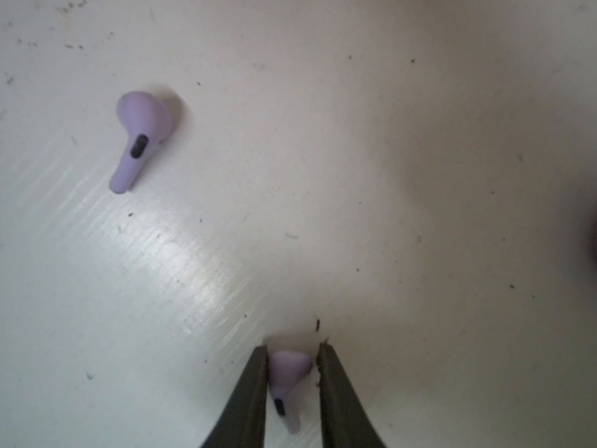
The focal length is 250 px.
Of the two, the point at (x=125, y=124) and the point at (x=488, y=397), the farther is the point at (x=488, y=397).
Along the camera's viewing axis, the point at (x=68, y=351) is 91 mm out.
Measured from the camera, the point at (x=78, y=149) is 84 mm away.
